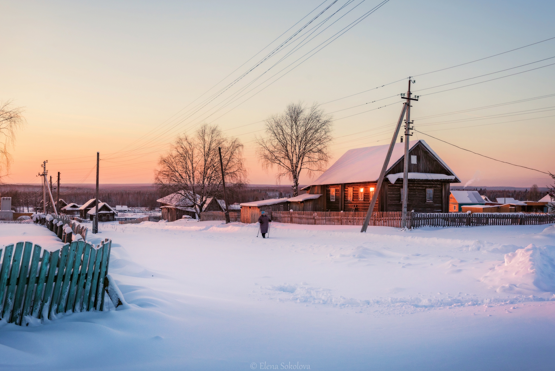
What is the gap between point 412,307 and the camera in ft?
22.8

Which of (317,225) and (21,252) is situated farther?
(317,225)

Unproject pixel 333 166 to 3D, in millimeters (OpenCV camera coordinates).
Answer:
(6438, -2220, 42766)

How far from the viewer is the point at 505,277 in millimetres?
8794

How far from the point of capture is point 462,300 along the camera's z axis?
24.2 feet

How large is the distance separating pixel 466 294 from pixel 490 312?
1.50m

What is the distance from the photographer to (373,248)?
14.5m

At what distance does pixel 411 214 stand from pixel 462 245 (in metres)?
9.17

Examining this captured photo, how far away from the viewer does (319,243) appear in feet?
58.0

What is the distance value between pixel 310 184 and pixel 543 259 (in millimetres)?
33290

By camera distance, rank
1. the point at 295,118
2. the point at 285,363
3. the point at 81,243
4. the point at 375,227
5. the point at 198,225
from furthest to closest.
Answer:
the point at 295,118, the point at 198,225, the point at 375,227, the point at 81,243, the point at 285,363

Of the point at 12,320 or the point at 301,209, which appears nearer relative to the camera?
the point at 12,320

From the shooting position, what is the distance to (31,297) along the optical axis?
469 cm

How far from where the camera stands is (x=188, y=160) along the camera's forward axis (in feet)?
167

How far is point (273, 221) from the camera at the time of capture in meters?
37.1

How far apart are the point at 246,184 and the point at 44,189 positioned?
30065 millimetres

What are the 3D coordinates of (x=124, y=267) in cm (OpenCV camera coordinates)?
(-405, 215, 954)

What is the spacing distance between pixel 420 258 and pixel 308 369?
9553 mm

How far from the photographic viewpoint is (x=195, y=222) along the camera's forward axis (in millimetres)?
43549

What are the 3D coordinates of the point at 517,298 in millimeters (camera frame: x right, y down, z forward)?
(4697, 2212, 7469)

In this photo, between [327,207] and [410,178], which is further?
[327,207]

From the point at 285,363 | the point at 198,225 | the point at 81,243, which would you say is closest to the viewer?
the point at 285,363

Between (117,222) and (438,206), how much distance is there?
58450 millimetres
